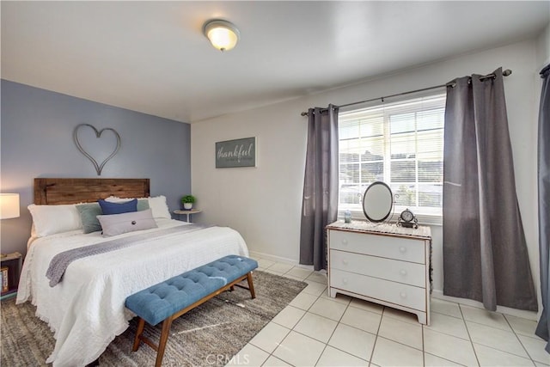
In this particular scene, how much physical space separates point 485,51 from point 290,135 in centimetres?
210

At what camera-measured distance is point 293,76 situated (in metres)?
2.51

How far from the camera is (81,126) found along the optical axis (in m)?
3.02

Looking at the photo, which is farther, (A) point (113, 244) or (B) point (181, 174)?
(B) point (181, 174)

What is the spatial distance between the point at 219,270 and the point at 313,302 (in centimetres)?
100

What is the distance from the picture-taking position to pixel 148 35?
1760 mm

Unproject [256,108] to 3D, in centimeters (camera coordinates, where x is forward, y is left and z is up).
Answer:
(351, 29, 117)

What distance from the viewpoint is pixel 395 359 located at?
151 centimetres

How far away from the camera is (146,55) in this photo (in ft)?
6.67

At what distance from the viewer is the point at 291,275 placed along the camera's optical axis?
9.45 feet

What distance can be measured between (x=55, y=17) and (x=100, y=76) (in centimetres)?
92

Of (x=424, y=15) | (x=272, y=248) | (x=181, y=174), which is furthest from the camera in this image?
(x=181, y=174)

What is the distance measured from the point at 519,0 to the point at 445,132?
3.24 ft

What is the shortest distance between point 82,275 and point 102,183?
80.6 inches

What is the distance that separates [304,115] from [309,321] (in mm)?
2369

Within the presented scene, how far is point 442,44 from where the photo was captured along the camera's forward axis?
6.34ft

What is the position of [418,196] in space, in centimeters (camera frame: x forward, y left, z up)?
(237, -152, -14)

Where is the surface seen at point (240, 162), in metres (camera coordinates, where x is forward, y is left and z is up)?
(3.67, 0.57, 0.35)

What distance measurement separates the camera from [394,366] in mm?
1452

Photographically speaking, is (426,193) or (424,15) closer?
(424,15)

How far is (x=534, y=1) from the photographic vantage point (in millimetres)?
1479

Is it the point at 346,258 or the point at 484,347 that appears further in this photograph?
the point at 346,258

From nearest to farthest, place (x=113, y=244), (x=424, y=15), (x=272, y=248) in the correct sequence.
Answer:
(x=424, y=15) < (x=113, y=244) < (x=272, y=248)
